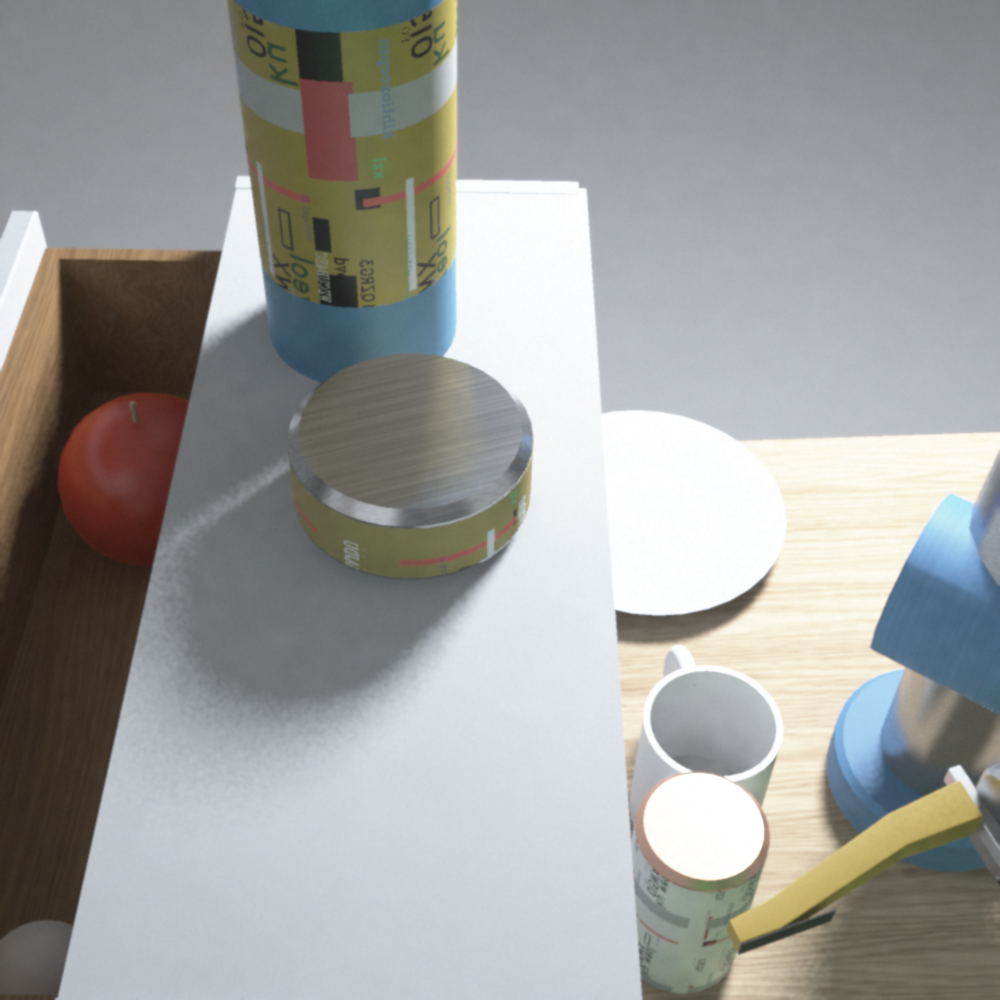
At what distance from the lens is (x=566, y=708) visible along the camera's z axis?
0.451 m

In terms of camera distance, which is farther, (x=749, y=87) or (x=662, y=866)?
(x=749, y=87)

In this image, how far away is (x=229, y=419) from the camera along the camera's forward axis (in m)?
0.538

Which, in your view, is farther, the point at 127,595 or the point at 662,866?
the point at 662,866

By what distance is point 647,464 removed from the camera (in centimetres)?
102.3

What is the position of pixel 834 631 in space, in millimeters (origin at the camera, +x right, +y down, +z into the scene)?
(219, 86, 928)

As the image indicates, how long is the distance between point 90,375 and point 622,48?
2.153 m

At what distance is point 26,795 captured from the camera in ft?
1.820

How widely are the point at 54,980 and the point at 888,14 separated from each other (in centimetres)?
271.3

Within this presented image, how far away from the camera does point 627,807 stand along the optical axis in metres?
0.427

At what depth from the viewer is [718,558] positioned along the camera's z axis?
0.962 m

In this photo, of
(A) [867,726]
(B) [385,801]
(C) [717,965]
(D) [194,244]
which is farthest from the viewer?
(D) [194,244]

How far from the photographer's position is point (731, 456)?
1014 mm

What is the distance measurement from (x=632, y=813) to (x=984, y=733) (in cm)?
20.3

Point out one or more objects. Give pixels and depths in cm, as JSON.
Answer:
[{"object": "plate", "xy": [685, 514], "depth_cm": 99.2}]

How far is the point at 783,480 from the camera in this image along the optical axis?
3.352 ft

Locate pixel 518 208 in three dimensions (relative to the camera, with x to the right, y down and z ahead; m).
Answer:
(0.008, -0.131, 0.635)

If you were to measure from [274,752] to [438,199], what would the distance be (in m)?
0.205
